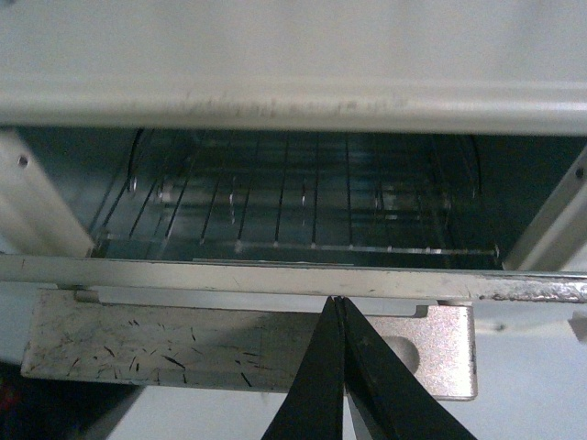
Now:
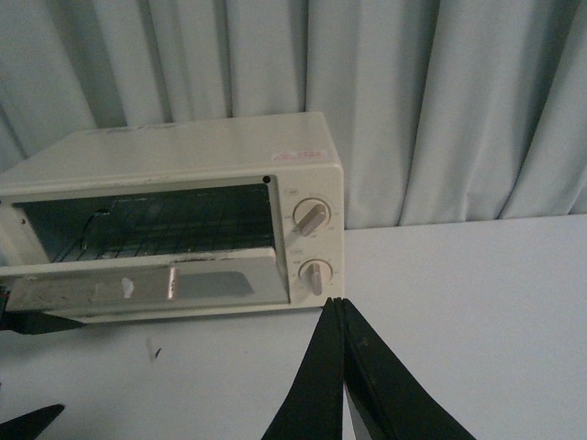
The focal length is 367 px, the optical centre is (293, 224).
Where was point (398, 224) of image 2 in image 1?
out of view
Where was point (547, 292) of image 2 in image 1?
out of view
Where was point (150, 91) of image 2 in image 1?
out of view
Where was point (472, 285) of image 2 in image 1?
out of view
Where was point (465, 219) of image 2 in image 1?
out of view
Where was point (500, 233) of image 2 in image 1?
out of view
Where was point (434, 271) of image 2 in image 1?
out of view
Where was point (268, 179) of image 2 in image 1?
out of view
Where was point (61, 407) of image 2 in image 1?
out of view
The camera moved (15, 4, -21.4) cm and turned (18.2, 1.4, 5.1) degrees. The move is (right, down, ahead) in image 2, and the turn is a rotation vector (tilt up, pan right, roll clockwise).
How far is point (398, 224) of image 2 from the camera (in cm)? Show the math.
In image 1: out of view, so can't triangulate
Depth by eye ≈ 61.6 cm
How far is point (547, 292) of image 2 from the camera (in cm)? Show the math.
In image 1: out of view, so can't triangulate
Depth by eye ≈ 46.3 cm
